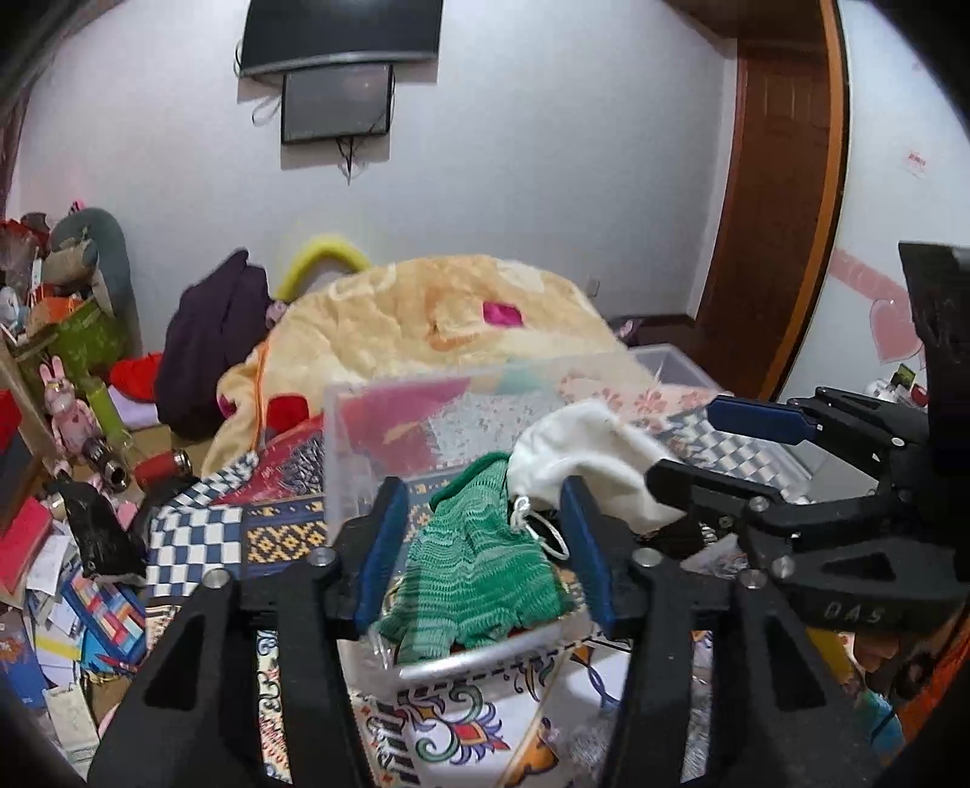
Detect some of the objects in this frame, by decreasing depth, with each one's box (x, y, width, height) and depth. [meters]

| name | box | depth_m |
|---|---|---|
| wall-mounted black monitor | [281, 63, 112, 81] | 0.902 |
| yellow fleece blanket | [201, 255, 423, 220] | 0.693 |
| dark purple jacket | [155, 249, 117, 191] | 0.592 |
| clear plastic bin | [324, 345, 485, 346] | 0.249 |
| white cloth pouch | [507, 399, 177, 136] | 0.175 |
| green knitted cloth | [378, 452, 191, 212] | 0.133 |

